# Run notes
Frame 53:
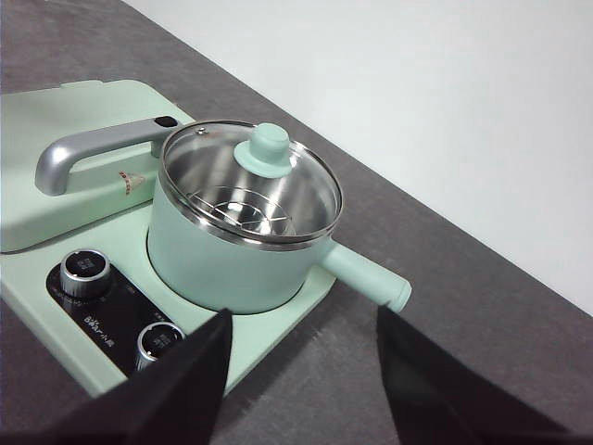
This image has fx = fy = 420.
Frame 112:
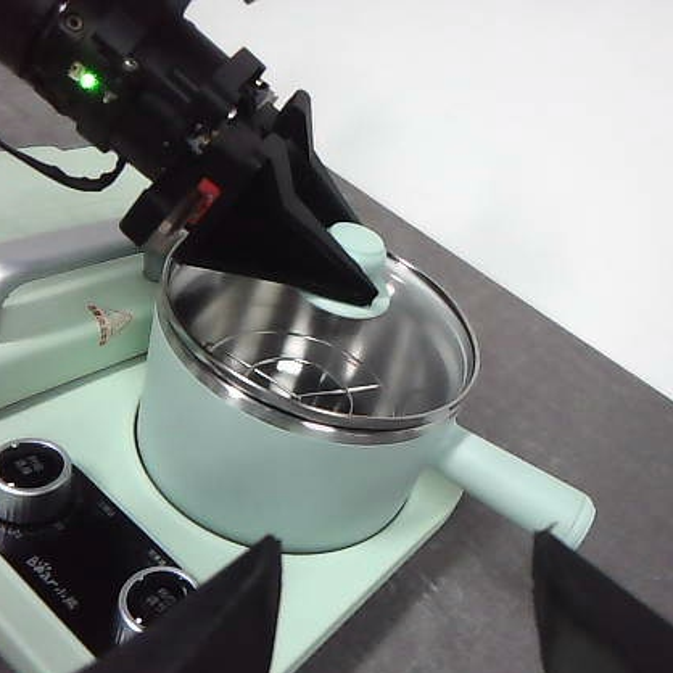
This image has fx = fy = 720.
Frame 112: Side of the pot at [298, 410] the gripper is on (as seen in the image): right
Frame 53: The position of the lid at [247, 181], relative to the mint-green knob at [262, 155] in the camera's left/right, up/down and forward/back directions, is 0.021 m left, 0.014 m down and 0.067 m forward.
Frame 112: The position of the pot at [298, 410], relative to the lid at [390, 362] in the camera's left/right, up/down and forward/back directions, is 0.035 m left, 0.022 m down and 0.106 m back.
